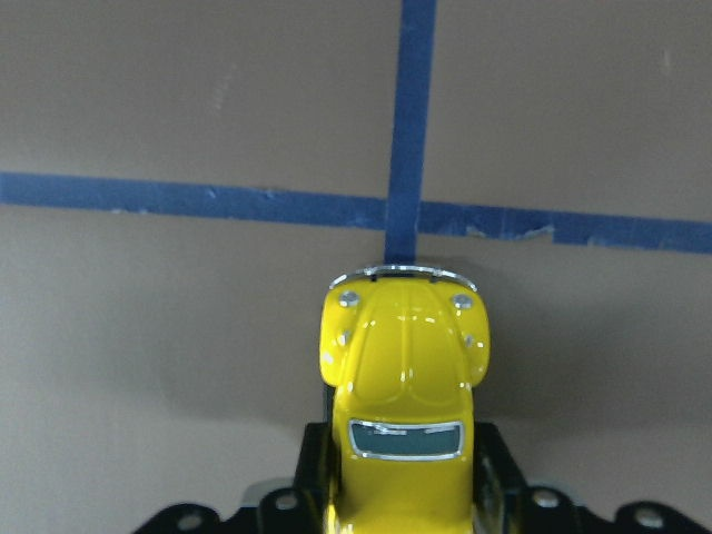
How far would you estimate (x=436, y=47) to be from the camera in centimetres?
14.9

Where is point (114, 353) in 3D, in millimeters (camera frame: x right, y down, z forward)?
(-77, 27, 163)

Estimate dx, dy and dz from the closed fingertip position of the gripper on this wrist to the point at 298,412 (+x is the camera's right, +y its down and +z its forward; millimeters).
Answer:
(-32, -11, 6)

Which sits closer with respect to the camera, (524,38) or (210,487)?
(524,38)

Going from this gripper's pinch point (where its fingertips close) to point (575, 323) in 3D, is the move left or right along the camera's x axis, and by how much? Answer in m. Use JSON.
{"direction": "right", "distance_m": 0.055}

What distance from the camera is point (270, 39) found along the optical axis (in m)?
0.149

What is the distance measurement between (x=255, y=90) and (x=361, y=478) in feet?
0.363

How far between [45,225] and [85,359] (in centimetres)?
4.3

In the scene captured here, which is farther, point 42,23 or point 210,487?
point 210,487

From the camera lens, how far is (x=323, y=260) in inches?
6.24

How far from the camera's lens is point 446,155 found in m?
0.154

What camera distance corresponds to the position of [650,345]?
163mm

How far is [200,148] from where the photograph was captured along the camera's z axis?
15.3 cm

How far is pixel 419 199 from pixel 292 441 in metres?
0.087

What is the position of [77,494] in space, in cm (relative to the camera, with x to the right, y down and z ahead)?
(-9.3, 7.5, 17.0)

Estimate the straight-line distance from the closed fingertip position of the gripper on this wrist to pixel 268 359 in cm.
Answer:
5.0

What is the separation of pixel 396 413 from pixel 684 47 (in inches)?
5.26

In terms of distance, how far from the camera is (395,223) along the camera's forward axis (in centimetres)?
15.7

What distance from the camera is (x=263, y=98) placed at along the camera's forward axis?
15.1 cm

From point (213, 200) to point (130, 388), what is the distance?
0.217 feet

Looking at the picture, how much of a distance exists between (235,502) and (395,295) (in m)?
0.094

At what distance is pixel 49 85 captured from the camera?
0.493 ft

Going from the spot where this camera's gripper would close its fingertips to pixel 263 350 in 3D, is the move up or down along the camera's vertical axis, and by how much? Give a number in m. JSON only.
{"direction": "up", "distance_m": 0.032}

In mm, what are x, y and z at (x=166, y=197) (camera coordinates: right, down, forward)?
(-58, -22, 155)
